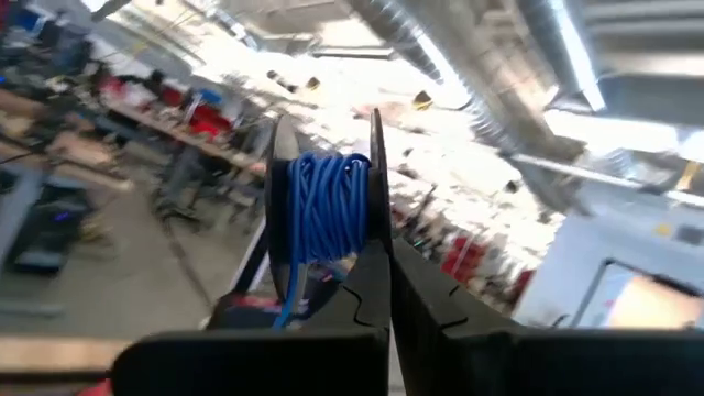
The camera is separated from the spot at pixel column 74, row 307 by 2.11 metres.
The distance from the spot at pixel column 74, row 307 to the spot at pixel column 602, row 61 is 3.80 metres.
Between the spot at pixel column 602, row 61 and the spot at pixel column 635, row 20, the one that comes first in depth is the spot at pixel column 635, row 20.
